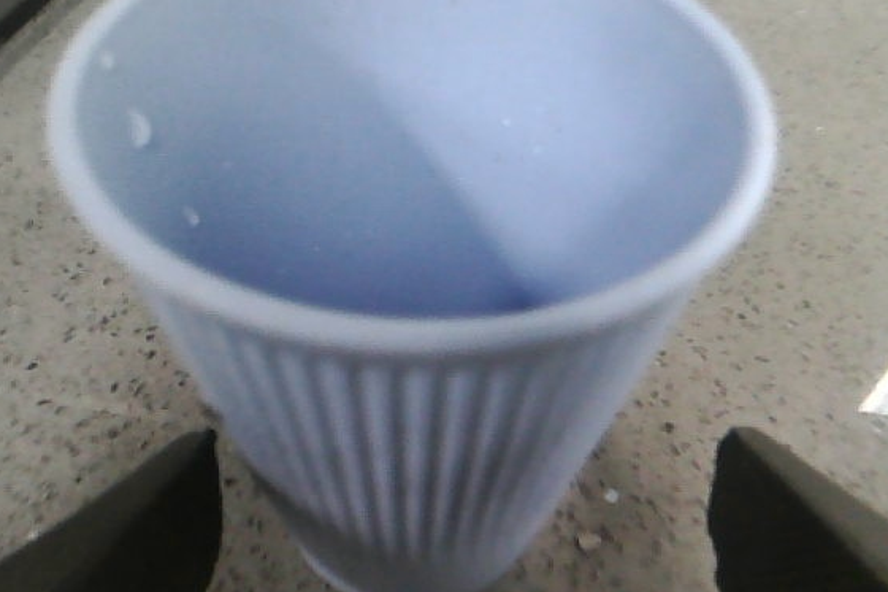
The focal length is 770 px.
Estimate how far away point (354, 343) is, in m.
0.070
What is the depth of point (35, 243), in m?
0.213
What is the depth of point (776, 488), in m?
0.096
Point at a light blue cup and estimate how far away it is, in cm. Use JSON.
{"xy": [417, 169], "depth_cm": 14.7}
